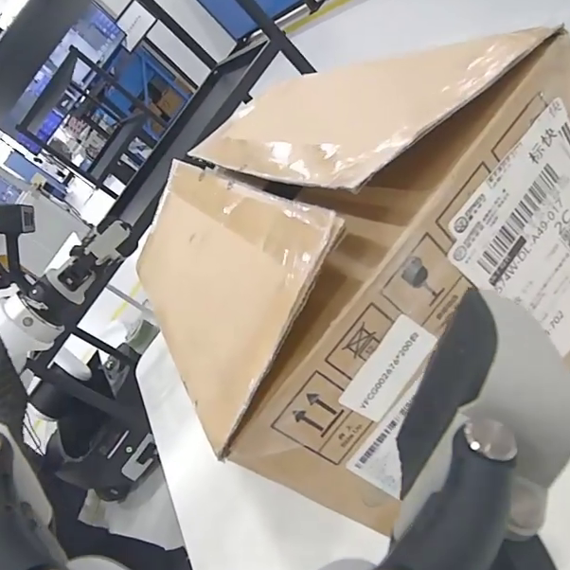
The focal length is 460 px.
Q: Please tell me how long the white shipping label at (404,348) is.
A: ~5.0 cm
Q: How far into the scene is the white shipping label at (404,348), counting from the camera?
A: ~21.3 cm
Q: Determine the distance from the box at (304,273) to the white shipping label at (404,348).
A: ~6.3 cm
